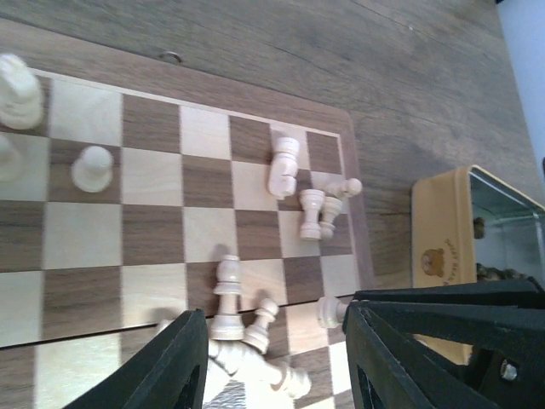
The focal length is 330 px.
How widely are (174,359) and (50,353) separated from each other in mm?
103

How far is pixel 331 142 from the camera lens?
9.97 inches

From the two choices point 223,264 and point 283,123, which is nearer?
point 223,264

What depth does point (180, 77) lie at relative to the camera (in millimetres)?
195

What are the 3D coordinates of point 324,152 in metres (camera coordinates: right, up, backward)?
(0.036, 0.041, -0.247)

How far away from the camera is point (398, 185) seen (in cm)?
33.1

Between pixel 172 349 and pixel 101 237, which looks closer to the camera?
pixel 172 349

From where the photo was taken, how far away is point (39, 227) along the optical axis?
0.464ft

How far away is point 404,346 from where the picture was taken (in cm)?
6.7

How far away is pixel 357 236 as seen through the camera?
0.247 metres

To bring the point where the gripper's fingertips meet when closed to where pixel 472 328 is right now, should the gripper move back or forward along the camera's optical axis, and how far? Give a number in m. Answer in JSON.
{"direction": "forward", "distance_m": 0.026}

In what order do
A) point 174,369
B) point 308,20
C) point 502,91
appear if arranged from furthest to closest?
point 502,91
point 308,20
point 174,369

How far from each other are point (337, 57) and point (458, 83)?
23.7 cm

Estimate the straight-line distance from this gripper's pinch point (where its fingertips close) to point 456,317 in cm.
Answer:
7.5

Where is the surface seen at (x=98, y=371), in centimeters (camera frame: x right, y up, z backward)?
(-7.7, -7.1, -14.2)

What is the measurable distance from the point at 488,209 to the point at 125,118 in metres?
0.413

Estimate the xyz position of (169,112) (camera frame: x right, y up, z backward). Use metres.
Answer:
(-0.060, 0.053, -0.186)

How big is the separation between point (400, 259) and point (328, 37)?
22.1cm

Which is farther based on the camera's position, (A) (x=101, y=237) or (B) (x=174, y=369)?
(A) (x=101, y=237)

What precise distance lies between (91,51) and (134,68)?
0.021 metres

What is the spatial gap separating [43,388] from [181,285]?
0.067 metres

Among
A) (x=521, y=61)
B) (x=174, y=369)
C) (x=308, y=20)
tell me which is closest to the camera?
(x=174, y=369)

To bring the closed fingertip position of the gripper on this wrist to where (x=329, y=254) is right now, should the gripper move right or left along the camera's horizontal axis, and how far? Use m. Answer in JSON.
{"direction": "right", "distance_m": 0.036}

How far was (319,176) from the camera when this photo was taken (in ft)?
0.784

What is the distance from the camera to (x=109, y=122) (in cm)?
16.7

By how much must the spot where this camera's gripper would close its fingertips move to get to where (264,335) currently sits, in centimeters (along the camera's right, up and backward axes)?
(-0.7, -3.2, -8.0)

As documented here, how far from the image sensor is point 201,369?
0.088 metres
